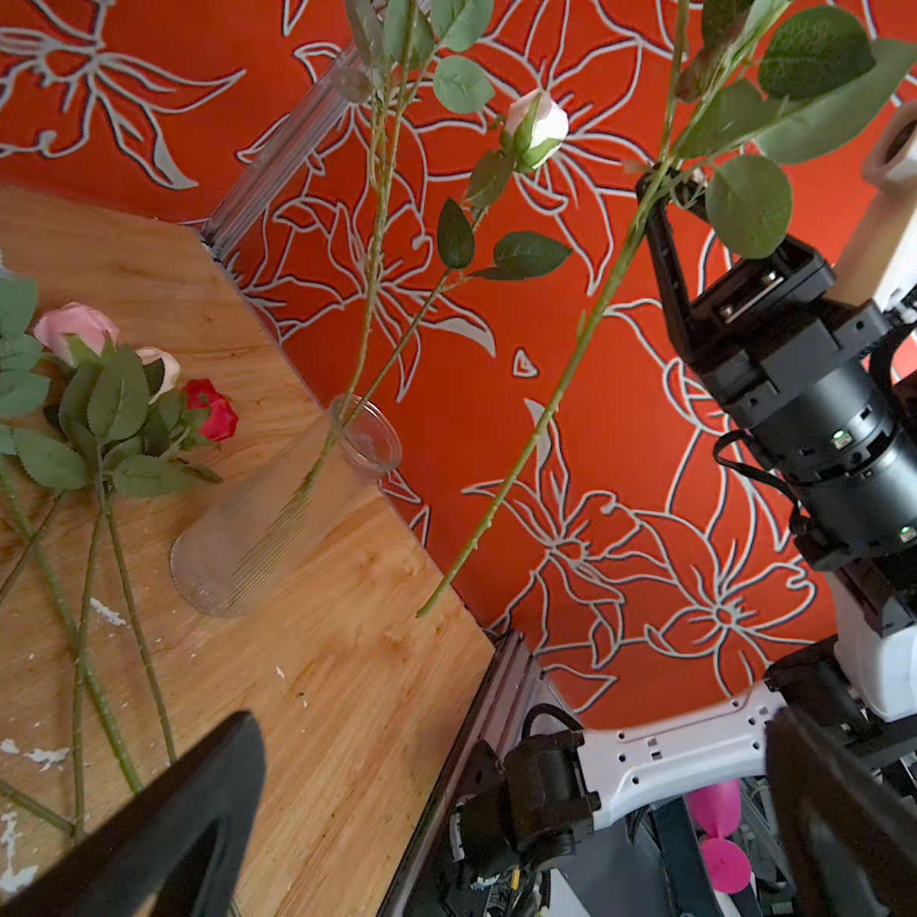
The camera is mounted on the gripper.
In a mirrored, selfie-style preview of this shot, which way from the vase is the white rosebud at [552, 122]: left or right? Left
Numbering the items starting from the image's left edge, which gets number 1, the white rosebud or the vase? The vase
